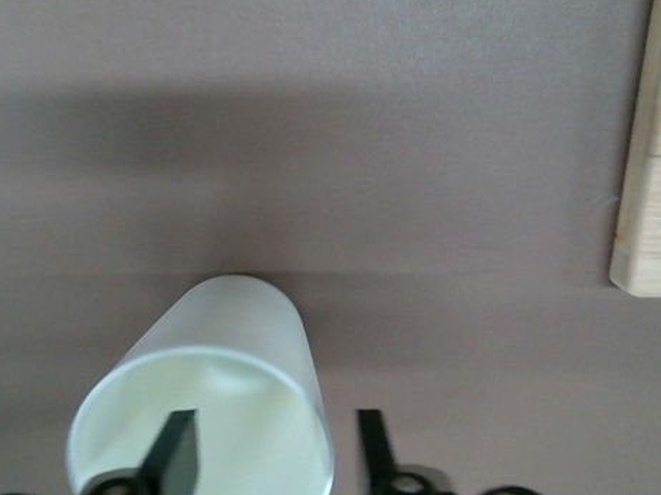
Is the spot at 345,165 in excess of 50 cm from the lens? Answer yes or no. no
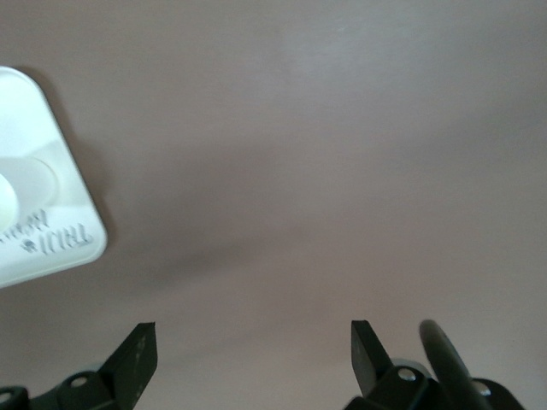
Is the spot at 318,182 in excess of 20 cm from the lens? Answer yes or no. yes
